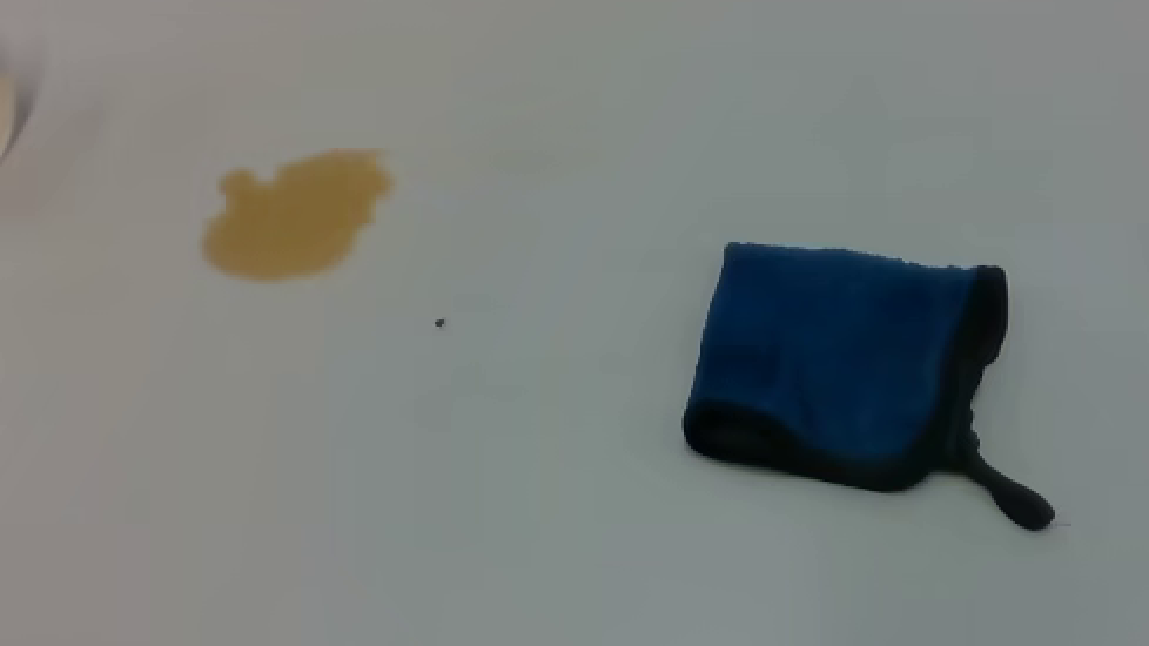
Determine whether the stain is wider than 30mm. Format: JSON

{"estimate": true}

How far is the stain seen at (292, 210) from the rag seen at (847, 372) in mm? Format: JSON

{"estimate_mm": 253}

